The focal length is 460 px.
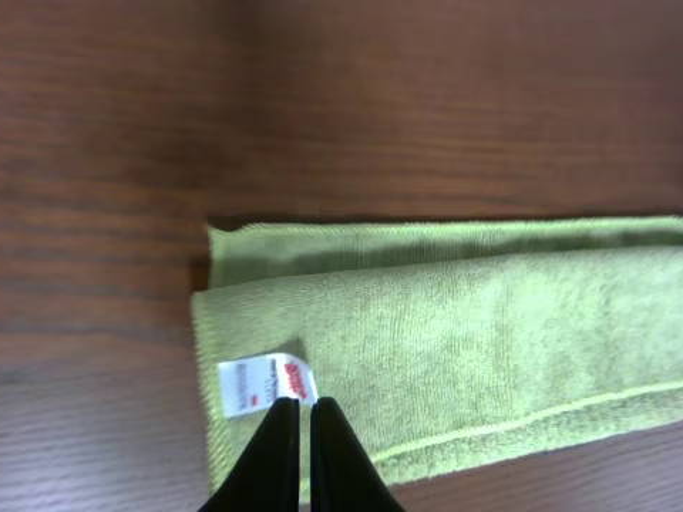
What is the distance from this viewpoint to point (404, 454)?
20.7 cm

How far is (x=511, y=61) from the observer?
0.846ft

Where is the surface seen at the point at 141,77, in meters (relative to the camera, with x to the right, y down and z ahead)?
(-0.082, -0.073, 0.182)

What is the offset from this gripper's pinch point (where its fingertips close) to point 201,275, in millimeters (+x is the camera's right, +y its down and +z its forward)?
(-49, -26, 94)

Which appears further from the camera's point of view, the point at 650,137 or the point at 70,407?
the point at 650,137

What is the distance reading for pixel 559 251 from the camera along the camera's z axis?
0.265 metres

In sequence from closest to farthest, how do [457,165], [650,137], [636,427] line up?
[457,165] < [636,427] < [650,137]

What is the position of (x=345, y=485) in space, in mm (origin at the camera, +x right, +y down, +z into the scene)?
(0, 30, 60)

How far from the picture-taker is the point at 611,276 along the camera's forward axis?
253 mm

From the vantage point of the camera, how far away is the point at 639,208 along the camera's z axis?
29.3cm

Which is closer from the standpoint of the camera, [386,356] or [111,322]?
[111,322]

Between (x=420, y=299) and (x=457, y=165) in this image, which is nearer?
(x=420, y=299)

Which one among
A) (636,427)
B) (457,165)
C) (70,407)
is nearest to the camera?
(70,407)

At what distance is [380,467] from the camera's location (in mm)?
203

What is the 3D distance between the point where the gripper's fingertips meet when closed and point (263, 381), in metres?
0.088

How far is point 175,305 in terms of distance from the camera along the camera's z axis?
184 mm

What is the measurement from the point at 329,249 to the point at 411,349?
2.24 inches

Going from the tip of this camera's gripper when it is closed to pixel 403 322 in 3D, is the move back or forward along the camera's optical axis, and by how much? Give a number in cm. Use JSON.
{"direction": "forward", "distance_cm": 10.6}

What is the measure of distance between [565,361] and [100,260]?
22.4 centimetres

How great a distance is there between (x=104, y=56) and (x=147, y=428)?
150 millimetres

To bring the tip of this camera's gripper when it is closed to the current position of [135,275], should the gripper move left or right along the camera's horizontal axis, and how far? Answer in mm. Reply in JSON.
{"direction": "left", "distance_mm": 73}

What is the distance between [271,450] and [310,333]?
118 mm

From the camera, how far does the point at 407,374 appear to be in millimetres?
204

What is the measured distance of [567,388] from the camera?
0.795 ft

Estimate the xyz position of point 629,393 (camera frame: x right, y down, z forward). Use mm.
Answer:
(155, 74, 262)

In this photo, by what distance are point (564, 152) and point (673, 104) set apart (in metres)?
0.100

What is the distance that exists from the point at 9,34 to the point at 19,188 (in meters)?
0.059
